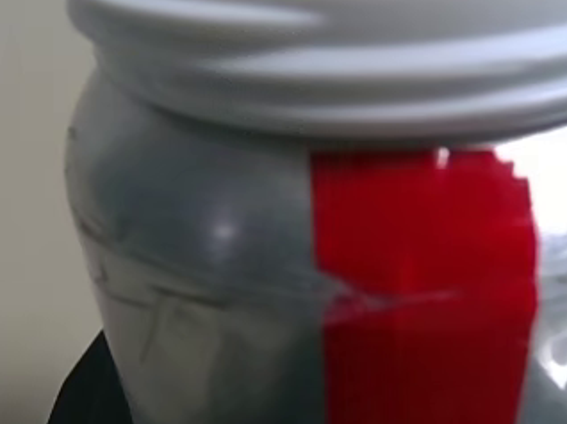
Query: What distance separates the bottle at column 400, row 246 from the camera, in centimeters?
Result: around 5.4 centimeters
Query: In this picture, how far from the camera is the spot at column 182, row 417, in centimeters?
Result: around 6.8 centimeters
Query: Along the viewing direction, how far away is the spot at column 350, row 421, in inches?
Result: around 2.3 inches
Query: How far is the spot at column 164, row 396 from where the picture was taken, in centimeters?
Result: around 6.8 centimeters
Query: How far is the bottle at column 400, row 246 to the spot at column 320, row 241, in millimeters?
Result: around 6 millimeters
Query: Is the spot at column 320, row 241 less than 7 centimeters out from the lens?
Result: yes
